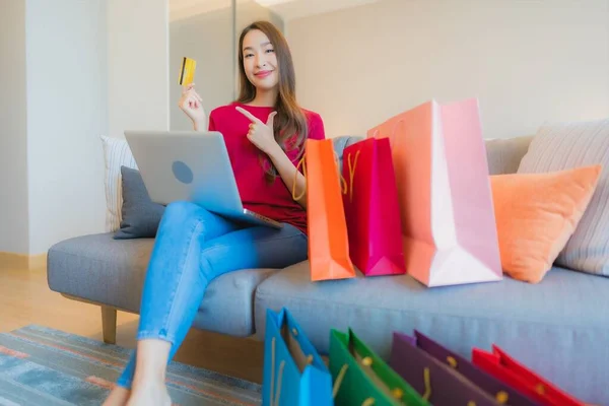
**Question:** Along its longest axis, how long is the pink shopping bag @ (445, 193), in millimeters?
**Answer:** 401 mm

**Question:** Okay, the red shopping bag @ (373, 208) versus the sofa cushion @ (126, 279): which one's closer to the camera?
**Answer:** the red shopping bag

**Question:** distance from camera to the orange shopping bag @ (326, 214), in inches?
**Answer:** 52.7 in

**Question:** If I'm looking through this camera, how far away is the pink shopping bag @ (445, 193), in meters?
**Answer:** 1.220 m

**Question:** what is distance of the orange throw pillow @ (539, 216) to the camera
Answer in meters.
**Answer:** 1.359 m

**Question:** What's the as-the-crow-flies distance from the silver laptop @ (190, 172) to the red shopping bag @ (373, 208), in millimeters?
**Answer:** 488 mm

